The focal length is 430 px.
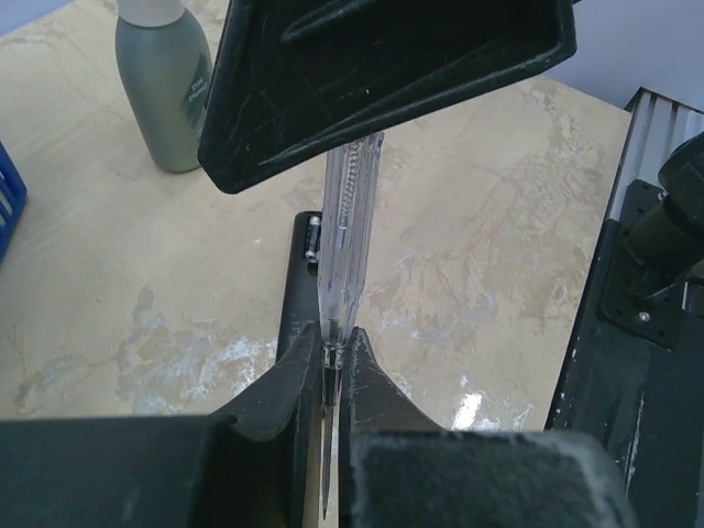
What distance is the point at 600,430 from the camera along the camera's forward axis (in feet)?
1.099

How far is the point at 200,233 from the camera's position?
1.274 ft

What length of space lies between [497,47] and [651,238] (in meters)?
0.393

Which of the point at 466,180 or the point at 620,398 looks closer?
the point at 620,398

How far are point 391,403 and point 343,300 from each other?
0.045 metres

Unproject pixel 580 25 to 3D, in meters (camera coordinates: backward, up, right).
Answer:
(-0.567, 0.323, 0.296)

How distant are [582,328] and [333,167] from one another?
35.0 centimetres

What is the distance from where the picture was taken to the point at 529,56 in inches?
3.29

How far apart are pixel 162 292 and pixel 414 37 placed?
327mm

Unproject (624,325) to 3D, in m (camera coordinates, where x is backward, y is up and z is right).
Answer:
(-0.380, -0.051, 0.237)

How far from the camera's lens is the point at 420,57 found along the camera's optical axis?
0.292 feet

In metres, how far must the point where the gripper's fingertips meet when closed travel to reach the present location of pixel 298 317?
0.197

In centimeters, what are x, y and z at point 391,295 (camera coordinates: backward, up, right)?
(-38.0, -2.5, 2.8)

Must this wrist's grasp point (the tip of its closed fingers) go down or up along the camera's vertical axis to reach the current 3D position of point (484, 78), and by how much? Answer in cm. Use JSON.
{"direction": "up", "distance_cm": 6.2}

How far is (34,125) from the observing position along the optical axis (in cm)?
42.9

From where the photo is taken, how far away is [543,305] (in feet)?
1.294

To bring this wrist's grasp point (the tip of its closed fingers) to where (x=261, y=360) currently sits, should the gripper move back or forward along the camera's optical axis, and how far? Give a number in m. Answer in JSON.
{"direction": "forward", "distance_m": 0.187}

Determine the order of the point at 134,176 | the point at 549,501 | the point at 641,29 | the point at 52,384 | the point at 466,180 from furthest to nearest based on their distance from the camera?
1. the point at 641,29
2. the point at 466,180
3. the point at 134,176
4. the point at 52,384
5. the point at 549,501

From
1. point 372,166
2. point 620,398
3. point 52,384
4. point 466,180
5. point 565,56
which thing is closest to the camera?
point 565,56

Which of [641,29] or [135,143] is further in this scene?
[641,29]

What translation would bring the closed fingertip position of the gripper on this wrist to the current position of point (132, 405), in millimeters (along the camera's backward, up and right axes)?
(-158, -75, -155)

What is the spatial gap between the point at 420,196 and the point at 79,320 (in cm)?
32.5

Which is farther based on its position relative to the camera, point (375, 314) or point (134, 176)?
point (134, 176)

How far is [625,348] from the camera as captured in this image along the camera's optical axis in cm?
37.5

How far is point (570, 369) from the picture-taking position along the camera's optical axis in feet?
1.188

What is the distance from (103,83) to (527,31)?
1.730 feet

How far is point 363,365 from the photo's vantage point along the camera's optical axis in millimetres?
107
